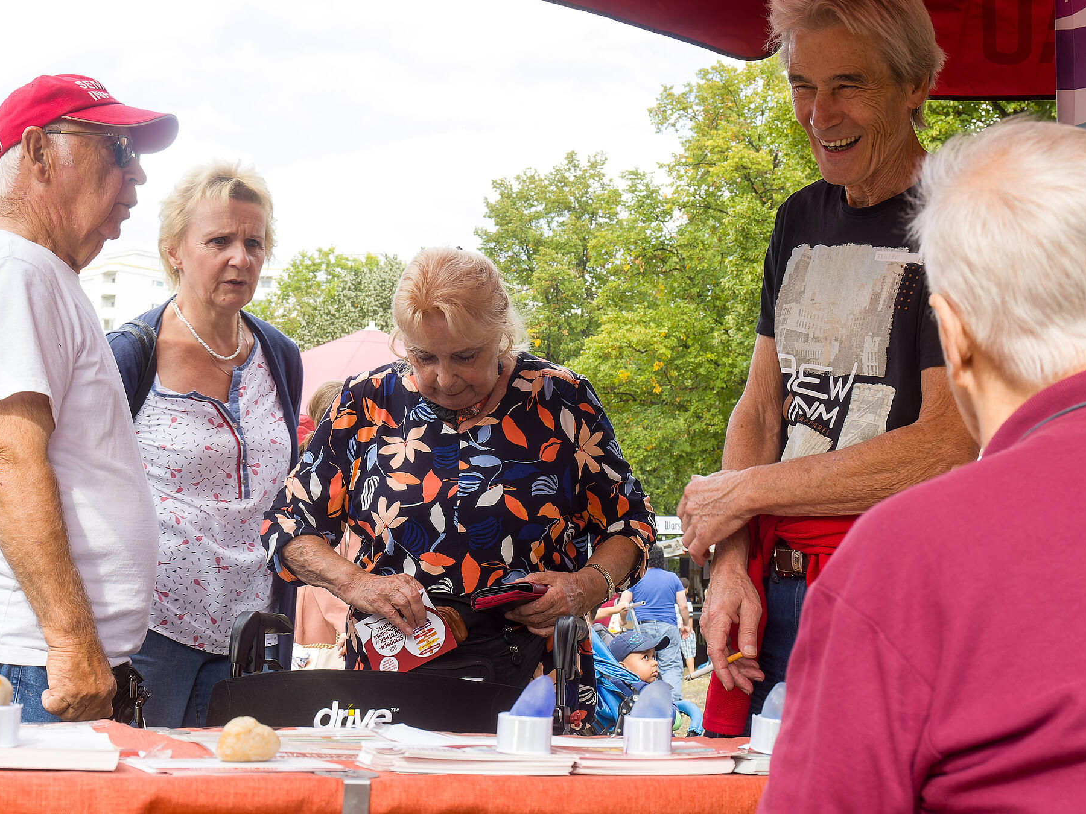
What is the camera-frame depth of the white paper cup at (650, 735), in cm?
181.4
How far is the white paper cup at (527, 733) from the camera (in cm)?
172.6
